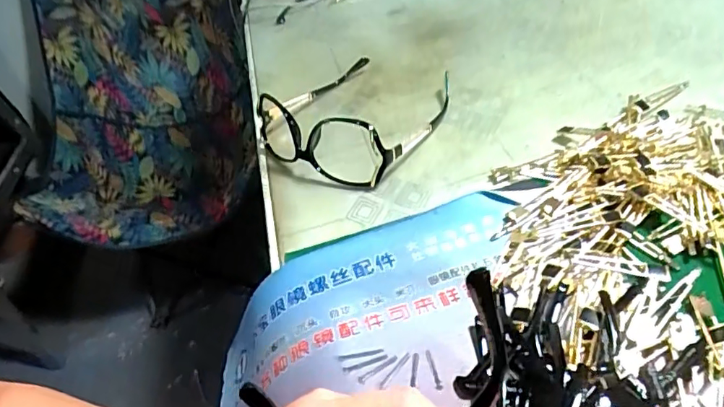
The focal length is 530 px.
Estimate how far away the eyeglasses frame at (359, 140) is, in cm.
47.4
